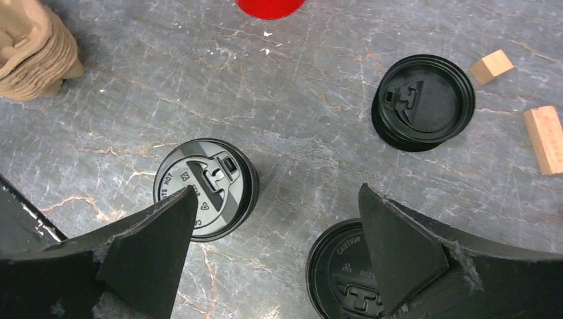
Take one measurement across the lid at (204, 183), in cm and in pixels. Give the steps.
True size ~ 8.4 cm
Edges: (172, 150), (242, 221)
Size in pixels = sqrt((242 - 172)**2 + (221 - 150)**2) = 100 px
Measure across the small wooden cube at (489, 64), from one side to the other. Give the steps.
True size ~ 2.5 cm
Edges: (485, 57), (496, 76)
Size in pixels = sqrt((496 - 485)**2 + (76 - 57)**2) = 22 px
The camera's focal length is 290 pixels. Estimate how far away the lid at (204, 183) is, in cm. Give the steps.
Distance from the camera = focal length * true size / size in pixels = 290 * 8.4 / 100 = 24.4 cm
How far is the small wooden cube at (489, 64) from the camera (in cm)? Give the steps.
Distance from the camera = focal length * true size / size in pixels = 290 * 2.5 / 22 = 33.0 cm
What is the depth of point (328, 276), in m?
0.22
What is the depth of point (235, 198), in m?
0.23
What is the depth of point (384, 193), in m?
0.33
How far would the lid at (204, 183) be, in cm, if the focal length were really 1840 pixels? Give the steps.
Distance from the camera = focal length * true size / size in pixels = 1840 * 8.4 / 100 = 154.6 cm
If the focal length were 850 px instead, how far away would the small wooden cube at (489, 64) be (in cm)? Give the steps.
Distance from the camera = focal length * true size / size in pixels = 850 * 2.5 / 22 = 96.6 cm
